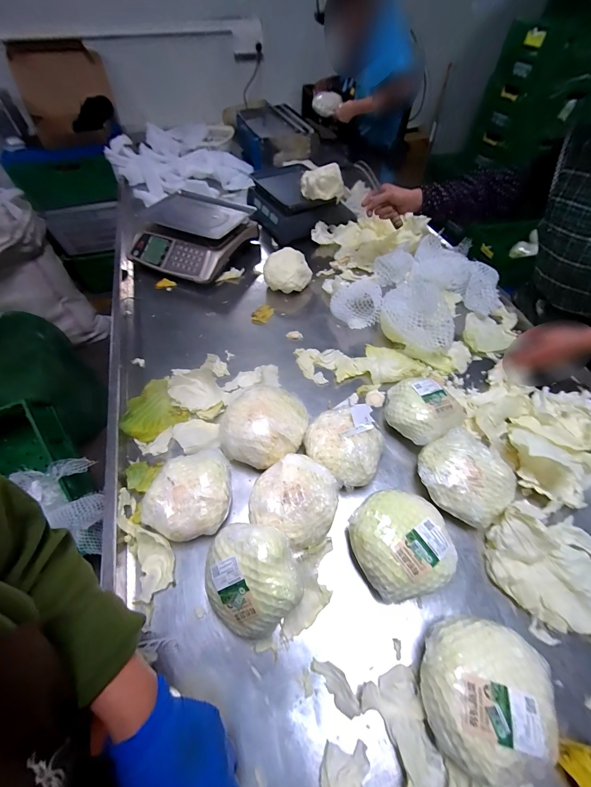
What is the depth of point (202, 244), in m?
1.025
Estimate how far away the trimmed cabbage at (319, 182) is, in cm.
102.8
